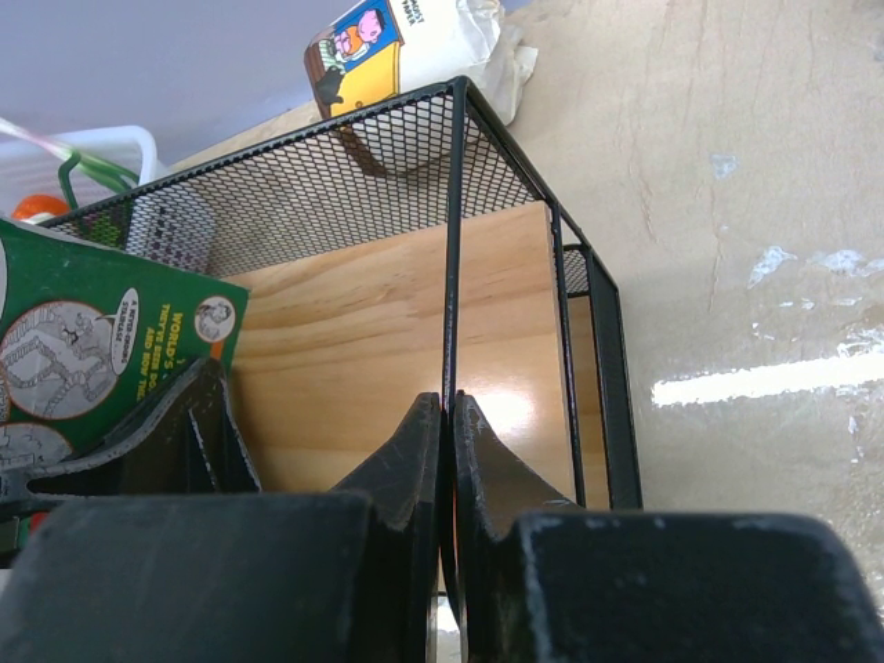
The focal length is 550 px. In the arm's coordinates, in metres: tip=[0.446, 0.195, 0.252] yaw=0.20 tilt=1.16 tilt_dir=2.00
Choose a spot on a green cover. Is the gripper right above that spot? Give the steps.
Green cover: at (100, 321)
Where the gripper would land: (526, 422)
Gap right in the image ≈ -0.142 m
Gap up in the image ≈ 0.036 m
Image right, in the arm's axes = (cos(yaw), sin(yaw)) = (cos(0.20), sin(0.20)) = (0.980, 0.199)
Image up, in the arm's axes = (-sin(yaw), cos(yaw)) = (-0.199, 0.980)
Move = gap right * image right + gap up * image up = -0.142 * (0.980, 0.199) + 0.036 * (-0.199, 0.980) = (-0.146, 0.007) m
Goal = tip + move = (0.446, 0.195) + (-0.146, 0.007) = (0.300, 0.202) m
Distance to move = sqrt((-0.146)^2 + 0.007^2) = 0.146 m
Lined up (within 0.02 m)? 0.146 >= 0.02, so no
